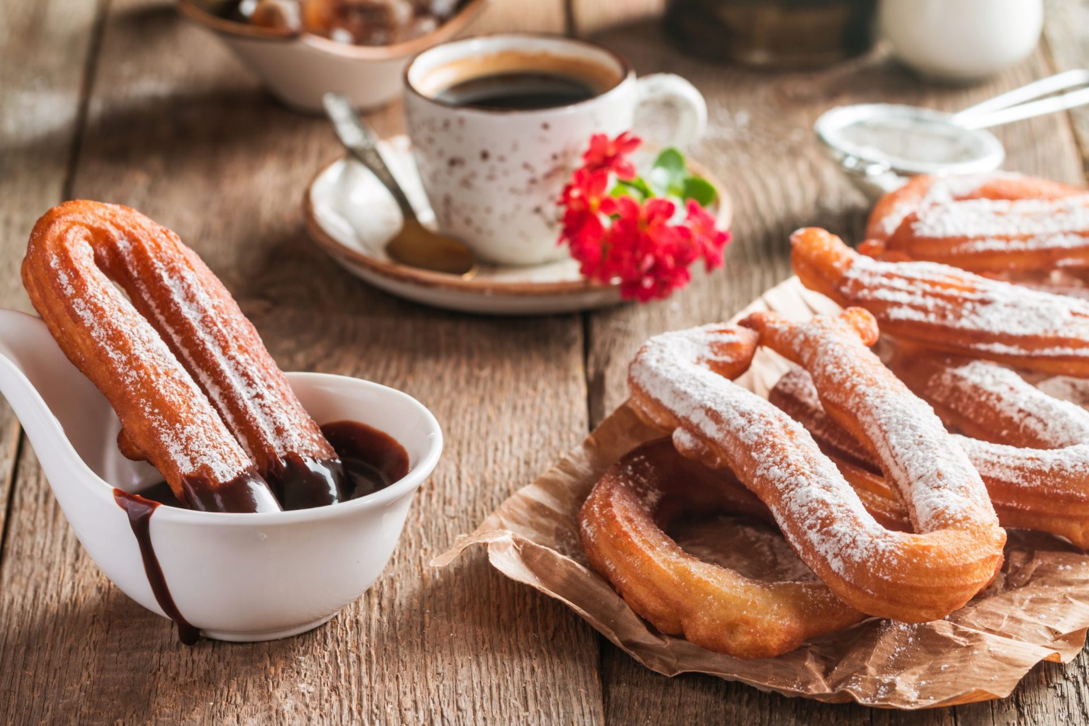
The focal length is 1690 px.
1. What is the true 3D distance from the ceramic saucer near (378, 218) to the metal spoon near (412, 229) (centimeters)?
Roughly 2.1 centimeters in a straight line.
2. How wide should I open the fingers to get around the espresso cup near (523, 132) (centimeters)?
Maybe 8.8 centimeters.
